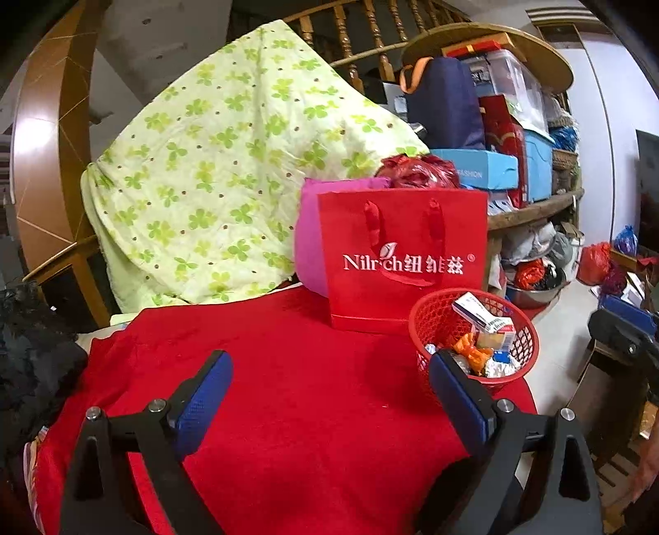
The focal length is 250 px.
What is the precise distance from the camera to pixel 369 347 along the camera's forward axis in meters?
0.556

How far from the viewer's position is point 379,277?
0.541m

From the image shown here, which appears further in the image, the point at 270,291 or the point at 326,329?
the point at 270,291

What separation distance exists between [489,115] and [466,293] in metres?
0.687

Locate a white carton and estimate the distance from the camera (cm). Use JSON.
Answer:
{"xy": [478, 315], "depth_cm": 37.5}

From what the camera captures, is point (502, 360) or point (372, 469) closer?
point (372, 469)

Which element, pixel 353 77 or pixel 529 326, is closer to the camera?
pixel 529 326

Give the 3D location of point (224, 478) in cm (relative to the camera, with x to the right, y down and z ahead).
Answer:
(-17.1, 32.0, 29.3)

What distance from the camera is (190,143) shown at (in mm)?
885

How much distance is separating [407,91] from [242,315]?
35.87 inches

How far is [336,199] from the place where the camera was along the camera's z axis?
503 millimetres

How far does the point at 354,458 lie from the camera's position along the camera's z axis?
32.0cm

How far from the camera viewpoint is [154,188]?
868 millimetres

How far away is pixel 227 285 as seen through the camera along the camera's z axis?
95.8 cm

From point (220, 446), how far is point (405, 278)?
0.490 meters

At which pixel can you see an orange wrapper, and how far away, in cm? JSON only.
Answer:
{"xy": [470, 352], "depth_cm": 33.5}

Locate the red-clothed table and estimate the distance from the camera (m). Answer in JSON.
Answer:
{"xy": [297, 371], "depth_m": 0.524}

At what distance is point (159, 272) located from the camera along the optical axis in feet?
2.789

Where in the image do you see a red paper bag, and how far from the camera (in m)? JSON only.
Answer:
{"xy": [404, 264], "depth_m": 0.512}

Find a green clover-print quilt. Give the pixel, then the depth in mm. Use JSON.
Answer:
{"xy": [231, 173], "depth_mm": 995}

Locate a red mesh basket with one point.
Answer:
(523,329)

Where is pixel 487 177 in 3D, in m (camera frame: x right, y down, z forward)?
(0.436, -0.289, 0.556)

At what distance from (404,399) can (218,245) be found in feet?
3.097
